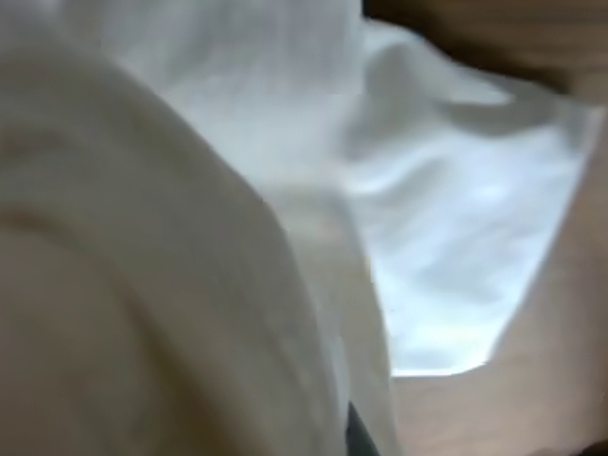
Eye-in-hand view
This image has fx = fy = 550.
Q1. Find the distance between the point at (368,249) and the camera.
A1. The point at (368,249) lies at roughly 25.7 cm from the camera.

Q2. What's the z-distance of the point at (519,239) from the camera?
A2. Relative to the camera, the point at (519,239) sits at a depth of 27.3 cm.

Q3. What's the camera's distance to the point at (322,258)?
A3. Seen from the camera, the point at (322,258) lies at a depth of 25.0 cm.

